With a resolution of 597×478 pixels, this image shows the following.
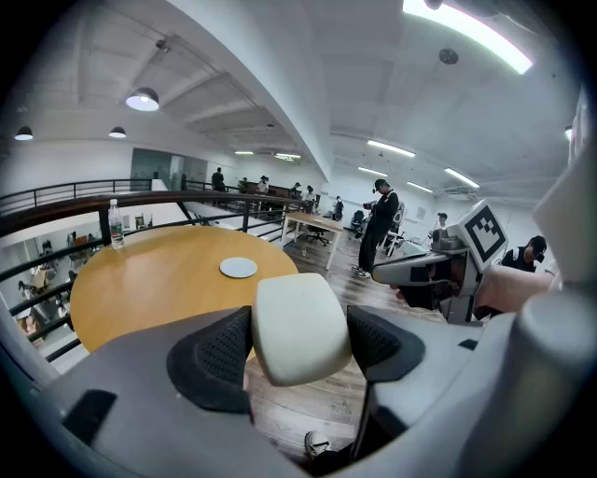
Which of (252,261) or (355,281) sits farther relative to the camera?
(355,281)

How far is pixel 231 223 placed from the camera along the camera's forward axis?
4.77 m

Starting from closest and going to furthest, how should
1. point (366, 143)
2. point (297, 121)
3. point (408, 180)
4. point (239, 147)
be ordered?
point (297, 121) < point (366, 143) < point (408, 180) < point (239, 147)

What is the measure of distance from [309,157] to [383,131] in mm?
2488

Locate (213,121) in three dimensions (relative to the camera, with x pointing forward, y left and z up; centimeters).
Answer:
(416.8, 350.4, 470.6)

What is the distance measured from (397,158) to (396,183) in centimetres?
192.8

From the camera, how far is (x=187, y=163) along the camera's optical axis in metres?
5.11

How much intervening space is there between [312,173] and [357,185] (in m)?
2.31

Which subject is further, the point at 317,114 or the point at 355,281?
the point at 317,114

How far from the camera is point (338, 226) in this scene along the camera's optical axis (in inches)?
96.16

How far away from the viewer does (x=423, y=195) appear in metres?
5.85

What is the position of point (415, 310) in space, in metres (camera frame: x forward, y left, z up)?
(1.687, -1.800, -1.128)

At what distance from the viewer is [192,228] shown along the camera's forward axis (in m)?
0.85

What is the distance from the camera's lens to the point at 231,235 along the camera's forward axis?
89.1cm

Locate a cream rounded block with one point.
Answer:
(297,330)

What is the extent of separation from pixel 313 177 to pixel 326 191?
0.92m

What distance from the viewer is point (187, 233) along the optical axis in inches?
29.39

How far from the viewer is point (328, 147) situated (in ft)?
15.38
